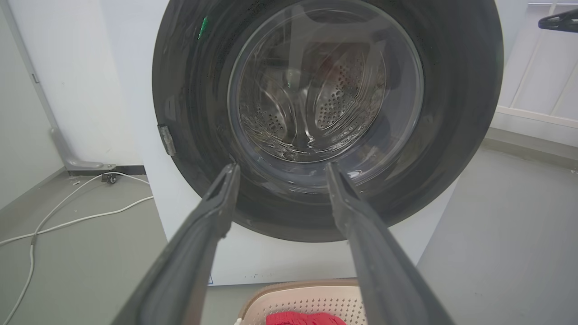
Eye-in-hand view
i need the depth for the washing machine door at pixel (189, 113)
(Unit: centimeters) 31.8cm
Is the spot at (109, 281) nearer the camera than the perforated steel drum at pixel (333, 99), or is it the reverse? the perforated steel drum at pixel (333, 99)
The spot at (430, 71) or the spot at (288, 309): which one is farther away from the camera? the spot at (288, 309)
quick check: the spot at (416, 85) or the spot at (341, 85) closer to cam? the spot at (416, 85)
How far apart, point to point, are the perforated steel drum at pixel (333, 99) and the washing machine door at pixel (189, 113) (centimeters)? 24.4cm
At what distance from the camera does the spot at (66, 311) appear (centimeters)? 51.6cm
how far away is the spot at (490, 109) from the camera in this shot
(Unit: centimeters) 31.1cm
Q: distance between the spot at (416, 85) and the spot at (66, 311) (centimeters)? 92.3cm
